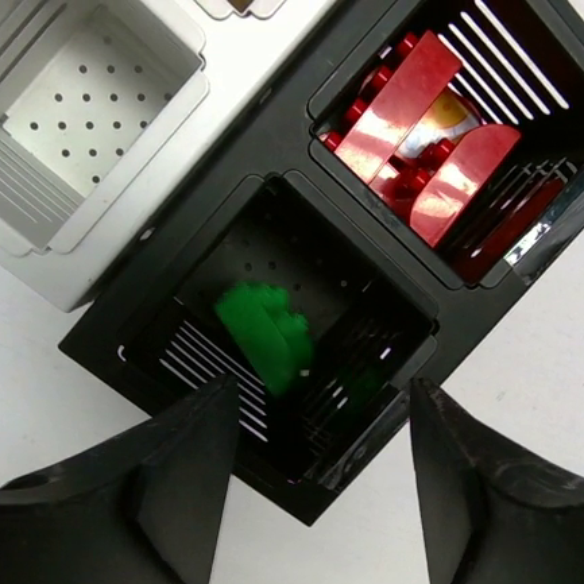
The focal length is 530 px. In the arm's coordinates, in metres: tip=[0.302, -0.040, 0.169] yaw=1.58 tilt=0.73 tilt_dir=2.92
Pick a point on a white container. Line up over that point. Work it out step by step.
White container: at (55, 122)
Spot straight below the gripper: (291, 329)
Gap right in the image ≈ -0.103 m
Gap up in the image ≈ 0.094 m
Image right, in the arm's axes = (cos(yaw), sin(yaw)) = (cos(1.58), sin(1.58)) = (-0.009, 1.000)
Image up, in the arm's axes = (-sin(yaw), cos(yaw)) = (-1.000, -0.009)
Move = gap right × image right + gap up × image up = -0.103 × (-0.009, 1.000) + 0.094 × (-1.000, -0.009) = (-0.093, -0.104) m
New position = tip + move = (0.302, -0.040) + (-0.093, -0.104) = (0.209, -0.144) m
Distance to move = √((-0.093)² + (-0.104)²) = 0.140 m
Lined up before moving (within 0.02 m)? 0.140 ≥ 0.02, so no
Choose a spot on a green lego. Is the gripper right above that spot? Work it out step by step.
Green lego: at (265, 331)
Spot straight below the gripper: (291, 329)
Gap right in the image ≈ -0.011 m
Gap up in the image ≈ -0.001 m
Image right, in the arm's axes = (cos(yaw), sin(yaw)) = (cos(1.58), sin(1.58)) = (-0.009, 1.000)
Image up, in the arm's axes = (-sin(yaw), cos(yaw)) = (-1.000, -0.009)
Move = gap right × image right + gap up × image up = -0.011 × (-0.009, 1.000) + (-0.001) × (-1.000, -0.009) = (0.001, -0.011) m
New position = tip + move = (0.302, -0.040) + (0.001, -0.011) = (0.303, -0.051) m
Distance to move = √(0.001² + (-0.011)²) = 0.011 m
Lined up (within 0.02 m)? 0.011 < 0.02, so yes
